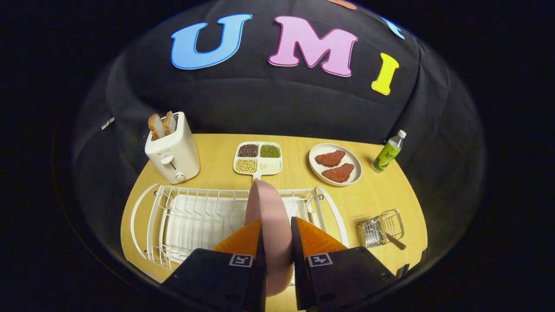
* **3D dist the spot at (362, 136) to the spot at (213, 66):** 33.7 in
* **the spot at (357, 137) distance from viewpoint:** 29.3 in
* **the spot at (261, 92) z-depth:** 18.6 in
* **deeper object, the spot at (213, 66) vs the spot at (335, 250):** the spot at (213, 66)
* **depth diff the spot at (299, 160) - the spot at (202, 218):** 8.0 in
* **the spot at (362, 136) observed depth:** 29.5 in
